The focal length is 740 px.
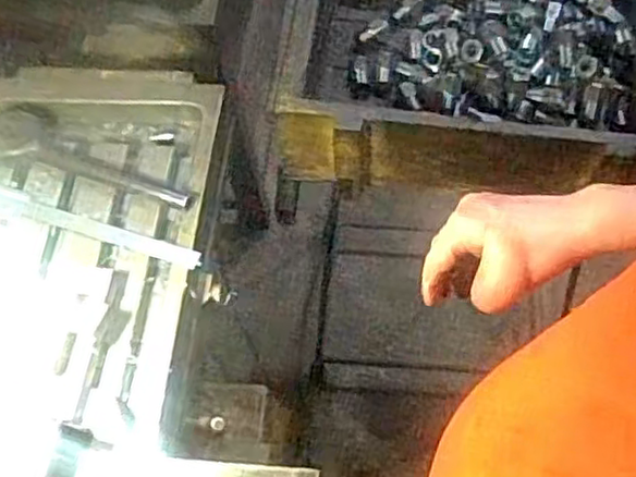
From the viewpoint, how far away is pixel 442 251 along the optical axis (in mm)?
497

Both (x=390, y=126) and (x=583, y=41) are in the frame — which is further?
(x=583, y=41)

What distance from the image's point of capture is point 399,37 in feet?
2.781

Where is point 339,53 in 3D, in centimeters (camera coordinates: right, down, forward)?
(2.5, -22.0, 87.2)

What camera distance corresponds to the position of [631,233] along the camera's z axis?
44.9 cm

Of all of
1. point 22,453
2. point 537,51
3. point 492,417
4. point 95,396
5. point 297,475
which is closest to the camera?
point 492,417

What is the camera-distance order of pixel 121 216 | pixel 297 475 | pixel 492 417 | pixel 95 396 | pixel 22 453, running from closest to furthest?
pixel 492 417
pixel 297 475
pixel 22 453
pixel 95 396
pixel 121 216

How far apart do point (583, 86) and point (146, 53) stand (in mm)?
472

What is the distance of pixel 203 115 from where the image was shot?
694 millimetres

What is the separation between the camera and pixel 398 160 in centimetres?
73.7

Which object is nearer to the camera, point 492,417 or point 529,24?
point 492,417

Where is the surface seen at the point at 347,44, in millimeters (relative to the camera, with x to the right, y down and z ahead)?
(36, -232, 875)

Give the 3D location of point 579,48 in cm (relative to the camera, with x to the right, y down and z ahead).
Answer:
(28.2, -20.5, 77.6)

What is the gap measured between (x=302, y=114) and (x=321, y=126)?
0.026 m

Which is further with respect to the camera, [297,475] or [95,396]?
[95,396]

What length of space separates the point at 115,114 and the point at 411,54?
1.100 ft

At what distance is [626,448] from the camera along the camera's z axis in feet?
0.820

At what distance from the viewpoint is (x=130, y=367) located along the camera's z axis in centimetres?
58.3

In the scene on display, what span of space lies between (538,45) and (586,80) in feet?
0.207

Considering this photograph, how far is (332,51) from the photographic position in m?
0.873

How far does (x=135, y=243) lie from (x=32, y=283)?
92 millimetres

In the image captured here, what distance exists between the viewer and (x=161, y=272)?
62.0cm

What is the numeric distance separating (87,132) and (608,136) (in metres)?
0.494
